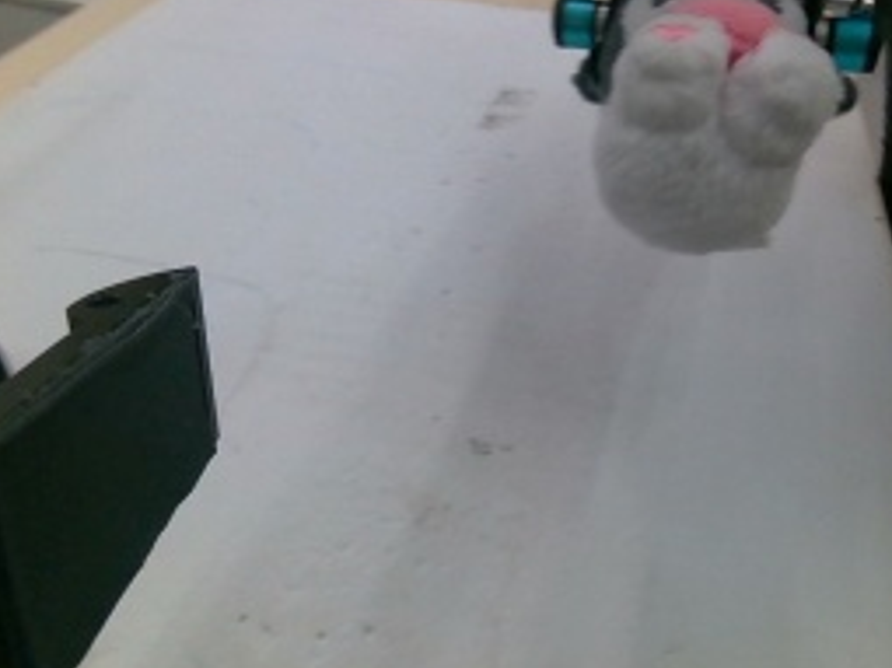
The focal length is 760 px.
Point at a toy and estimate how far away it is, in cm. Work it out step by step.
Location: (729, 92)
Endpoints: (609, 90), (814, 137)
Size in pixels = sqrt((814 - 609)**2 + (137 - 90)**2) = 210 px
True size ~ 4.6 cm
Distance from the camera = focal length * true size / size in pixels = 760 * 4.6 / 210 = 16.6 cm
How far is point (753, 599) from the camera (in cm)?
24.1
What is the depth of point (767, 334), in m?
0.33
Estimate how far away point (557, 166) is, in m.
0.42
